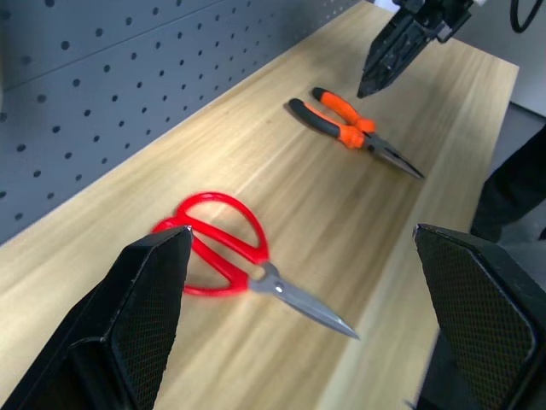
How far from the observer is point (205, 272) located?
0.816 feet

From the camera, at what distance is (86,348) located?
0.192 ft

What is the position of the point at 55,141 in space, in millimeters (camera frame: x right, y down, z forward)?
(-154, -46, 236)

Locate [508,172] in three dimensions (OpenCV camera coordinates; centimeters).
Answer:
(64.3, -9.4, 90.1)

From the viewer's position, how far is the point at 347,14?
0.560 m

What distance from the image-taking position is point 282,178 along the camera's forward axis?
1.034ft

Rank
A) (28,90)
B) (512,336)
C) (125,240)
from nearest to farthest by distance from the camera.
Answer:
(512,336)
(28,90)
(125,240)

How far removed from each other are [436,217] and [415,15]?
18.2cm

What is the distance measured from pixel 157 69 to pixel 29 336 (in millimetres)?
215

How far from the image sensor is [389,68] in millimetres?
329

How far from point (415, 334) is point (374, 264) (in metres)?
0.060

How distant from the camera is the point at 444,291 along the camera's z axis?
0.284ft

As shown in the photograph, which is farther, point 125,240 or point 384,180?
point 384,180

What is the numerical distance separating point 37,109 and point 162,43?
0.108m

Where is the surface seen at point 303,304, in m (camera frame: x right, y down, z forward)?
(0.023, 0.070, 0.242)

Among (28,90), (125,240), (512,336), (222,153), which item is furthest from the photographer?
(222,153)

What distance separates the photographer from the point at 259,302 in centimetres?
24.1

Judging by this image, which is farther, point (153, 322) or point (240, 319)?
point (240, 319)

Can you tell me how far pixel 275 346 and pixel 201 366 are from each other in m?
0.049

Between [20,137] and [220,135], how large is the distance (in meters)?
0.169

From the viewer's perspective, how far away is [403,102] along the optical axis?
0.420 meters

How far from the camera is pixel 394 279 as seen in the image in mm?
268

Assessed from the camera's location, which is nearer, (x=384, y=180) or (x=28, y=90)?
(x=28, y=90)
